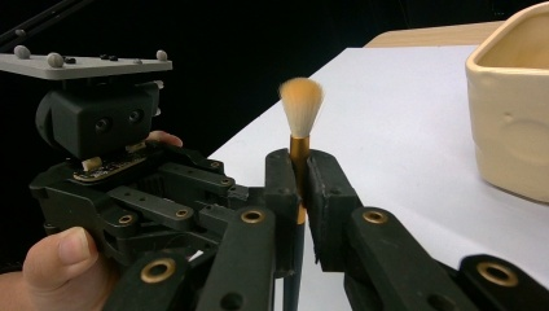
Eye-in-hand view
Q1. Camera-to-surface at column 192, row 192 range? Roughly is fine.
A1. 0.15 m.

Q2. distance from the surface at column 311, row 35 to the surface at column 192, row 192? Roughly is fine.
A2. 1.40 m.

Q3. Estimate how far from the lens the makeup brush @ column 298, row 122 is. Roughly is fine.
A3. 0.10 m.

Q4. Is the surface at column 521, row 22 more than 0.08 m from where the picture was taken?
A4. Yes.

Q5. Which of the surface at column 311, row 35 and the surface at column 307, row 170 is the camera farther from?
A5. The surface at column 311, row 35.

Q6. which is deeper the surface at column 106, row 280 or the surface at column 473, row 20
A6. The surface at column 473, row 20.

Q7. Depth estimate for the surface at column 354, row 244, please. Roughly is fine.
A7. 0.07 m.

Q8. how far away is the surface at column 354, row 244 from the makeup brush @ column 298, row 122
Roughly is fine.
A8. 0.04 m.

